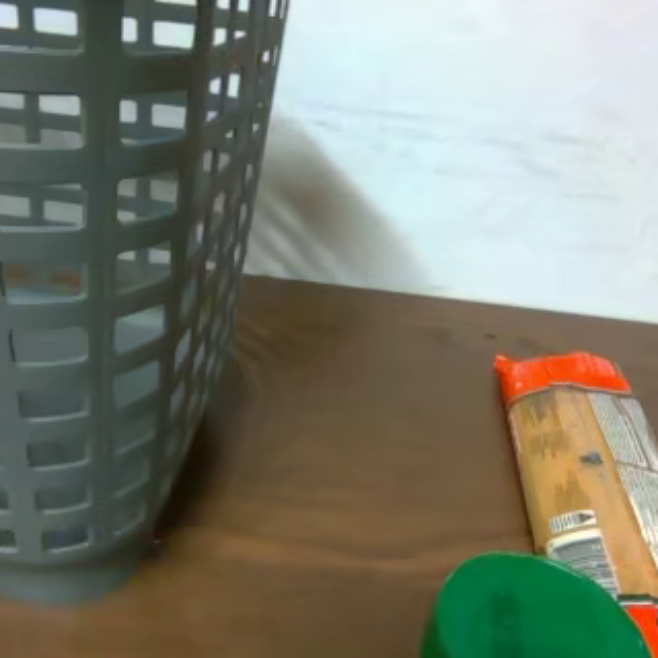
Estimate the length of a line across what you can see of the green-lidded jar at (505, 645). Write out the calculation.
Real size ≈ 5.0 cm
Opposite edges: (420, 645), (646, 645)
Size in the image = 646 − 420 = 226 px
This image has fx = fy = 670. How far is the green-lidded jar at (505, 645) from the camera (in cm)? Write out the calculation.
Depth = focal length × real size ÷ size in the image = 670 × 5.0 ÷ 226 = 14.8 cm
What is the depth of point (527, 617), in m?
0.150
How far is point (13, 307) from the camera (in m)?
0.193
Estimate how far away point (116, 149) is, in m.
0.179
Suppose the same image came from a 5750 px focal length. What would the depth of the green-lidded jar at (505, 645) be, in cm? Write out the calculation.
Depth = focal length × real size ÷ size in the image = 5750 × 5.0 ÷ 226 = 127.2 cm
